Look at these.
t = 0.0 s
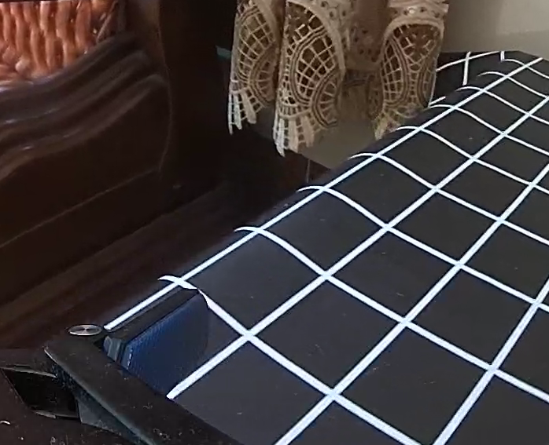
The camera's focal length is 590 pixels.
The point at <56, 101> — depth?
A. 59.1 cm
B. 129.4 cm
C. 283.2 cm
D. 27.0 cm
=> A. 59.1 cm
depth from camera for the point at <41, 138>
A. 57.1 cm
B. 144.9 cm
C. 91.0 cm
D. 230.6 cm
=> A. 57.1 cm
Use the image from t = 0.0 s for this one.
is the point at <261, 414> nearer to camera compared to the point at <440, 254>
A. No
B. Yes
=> B. Yes
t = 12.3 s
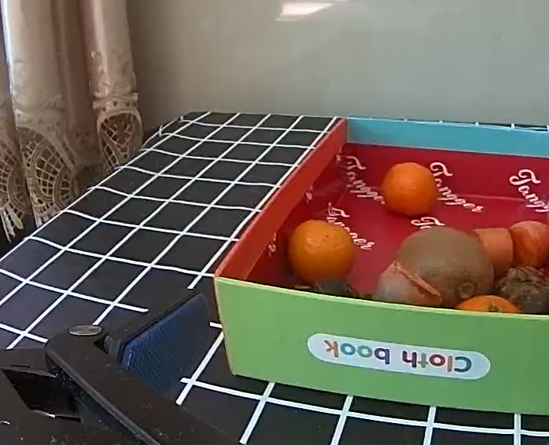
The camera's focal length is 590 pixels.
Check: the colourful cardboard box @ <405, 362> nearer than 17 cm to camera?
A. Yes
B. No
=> B. No
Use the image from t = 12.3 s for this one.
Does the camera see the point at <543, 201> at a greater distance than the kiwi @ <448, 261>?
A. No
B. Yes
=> B. Yes
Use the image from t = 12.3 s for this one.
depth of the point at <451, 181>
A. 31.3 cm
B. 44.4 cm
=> B. 44.4 cm
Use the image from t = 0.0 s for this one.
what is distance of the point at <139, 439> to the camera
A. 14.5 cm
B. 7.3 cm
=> B. 7.3 cm
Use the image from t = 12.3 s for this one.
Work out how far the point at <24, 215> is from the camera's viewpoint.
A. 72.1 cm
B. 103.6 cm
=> A. 72.1 cm
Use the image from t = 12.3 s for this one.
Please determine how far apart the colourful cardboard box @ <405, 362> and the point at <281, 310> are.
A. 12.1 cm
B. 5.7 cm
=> B. 5.7 cm
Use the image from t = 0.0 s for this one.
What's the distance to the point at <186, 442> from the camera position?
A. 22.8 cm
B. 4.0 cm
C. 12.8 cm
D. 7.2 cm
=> D. 7.2 cm
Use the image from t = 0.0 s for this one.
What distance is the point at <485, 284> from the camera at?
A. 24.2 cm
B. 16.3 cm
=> A. 24.2 cm
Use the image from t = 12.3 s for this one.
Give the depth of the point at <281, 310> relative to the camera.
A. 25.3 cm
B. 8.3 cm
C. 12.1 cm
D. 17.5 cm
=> A. 25.3 cm
